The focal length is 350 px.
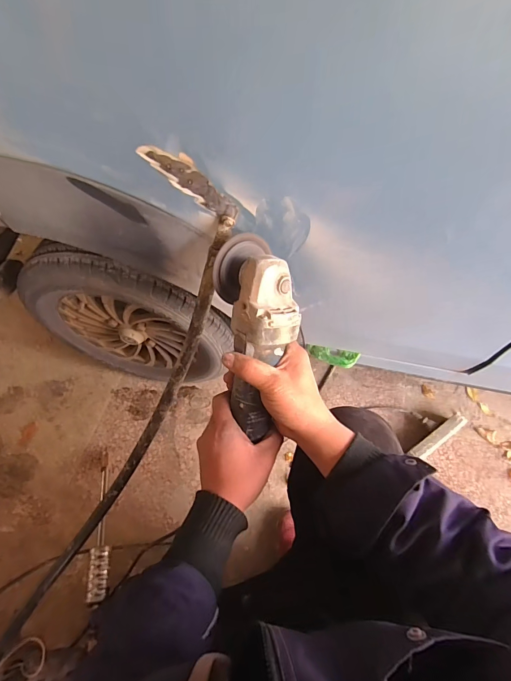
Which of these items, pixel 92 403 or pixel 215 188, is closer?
pixel 215 188

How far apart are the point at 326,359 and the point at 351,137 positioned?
1.932 ft

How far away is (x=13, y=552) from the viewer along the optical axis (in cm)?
83.5

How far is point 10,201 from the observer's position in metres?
0.45

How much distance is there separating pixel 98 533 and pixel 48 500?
7.42 inches

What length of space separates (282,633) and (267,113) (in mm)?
1041

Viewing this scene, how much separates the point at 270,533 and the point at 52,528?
0.53 metres

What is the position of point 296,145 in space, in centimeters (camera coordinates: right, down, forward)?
(11.1, -52.9, 95.7)

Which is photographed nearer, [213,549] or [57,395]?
[213,549]

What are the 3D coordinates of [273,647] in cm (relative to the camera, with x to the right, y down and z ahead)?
(1.2, 20.8, 23.9)

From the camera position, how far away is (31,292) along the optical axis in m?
0.70

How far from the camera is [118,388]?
1016 millimetres

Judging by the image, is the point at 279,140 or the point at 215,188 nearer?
the point at 215,188

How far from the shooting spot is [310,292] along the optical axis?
545mm

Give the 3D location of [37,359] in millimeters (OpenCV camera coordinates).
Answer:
(-665, 57, 1074)

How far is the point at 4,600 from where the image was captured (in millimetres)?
791

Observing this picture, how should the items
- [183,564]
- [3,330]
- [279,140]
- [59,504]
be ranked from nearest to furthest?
[183,564]
[59,504]
[279,140]
[3,330]

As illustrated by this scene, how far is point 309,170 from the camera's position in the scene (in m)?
1.00

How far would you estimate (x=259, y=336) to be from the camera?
0.38 metres

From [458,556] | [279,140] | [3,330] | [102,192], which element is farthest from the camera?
[3,330]

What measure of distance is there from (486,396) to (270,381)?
2.684 ft

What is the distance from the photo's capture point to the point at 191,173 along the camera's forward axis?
1.232 feet

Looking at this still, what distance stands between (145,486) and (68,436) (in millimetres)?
263
